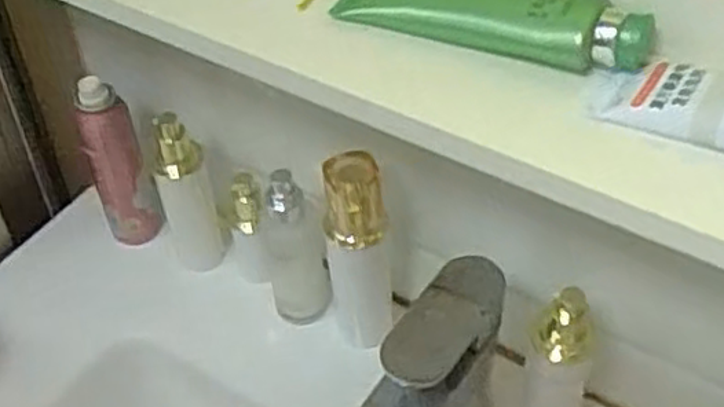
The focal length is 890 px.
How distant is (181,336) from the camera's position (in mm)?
718

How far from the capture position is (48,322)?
72.7cm

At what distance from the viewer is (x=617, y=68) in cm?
42.3

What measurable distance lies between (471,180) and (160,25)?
9.66 inches

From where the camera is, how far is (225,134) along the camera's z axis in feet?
2.40

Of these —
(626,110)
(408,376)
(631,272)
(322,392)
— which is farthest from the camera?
(322,392)

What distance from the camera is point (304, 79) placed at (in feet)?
1.42

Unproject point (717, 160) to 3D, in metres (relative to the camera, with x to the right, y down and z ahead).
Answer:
(0.153, -0.019, 0.387)

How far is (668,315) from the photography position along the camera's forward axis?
58.0cm

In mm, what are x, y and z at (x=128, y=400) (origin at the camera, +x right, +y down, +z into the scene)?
(-183, 154, 694)

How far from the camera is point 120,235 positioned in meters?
0.77

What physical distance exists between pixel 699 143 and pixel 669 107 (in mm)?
20

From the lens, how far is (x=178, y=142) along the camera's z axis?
26.29 inches

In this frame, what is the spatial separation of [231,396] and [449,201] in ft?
0.76

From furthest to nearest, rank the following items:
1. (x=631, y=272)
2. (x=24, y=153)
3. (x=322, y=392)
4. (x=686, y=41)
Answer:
(x=24, y=153) → (x=322, y=392) → (x=631, y=272) → (x=686, y=41)

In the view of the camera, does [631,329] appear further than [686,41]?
Yes

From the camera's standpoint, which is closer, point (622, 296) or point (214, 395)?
point (622, 296)

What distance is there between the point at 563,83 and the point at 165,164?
0.35m

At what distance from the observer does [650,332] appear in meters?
0.60

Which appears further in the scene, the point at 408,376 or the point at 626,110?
the point at 408,376

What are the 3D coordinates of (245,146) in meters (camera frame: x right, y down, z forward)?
(-0.096, -0.047, 0.730)

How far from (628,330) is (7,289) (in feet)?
1.63

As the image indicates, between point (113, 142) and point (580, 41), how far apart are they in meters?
0.41
